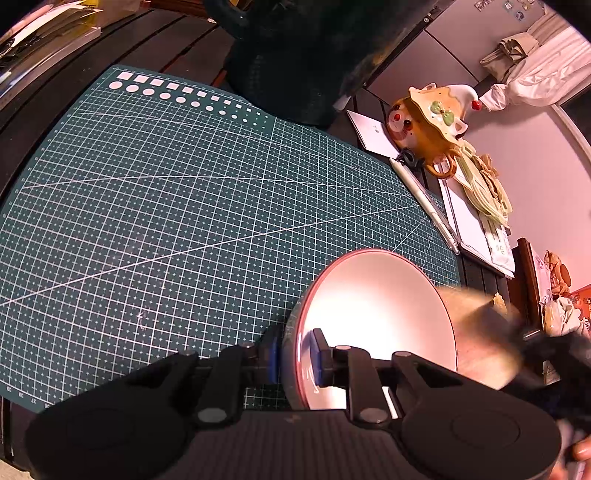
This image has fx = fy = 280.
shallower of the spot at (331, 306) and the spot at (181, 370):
The spot at (181, 370).
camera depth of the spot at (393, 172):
37.1 centimeters.
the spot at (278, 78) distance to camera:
22.6 centimeters.
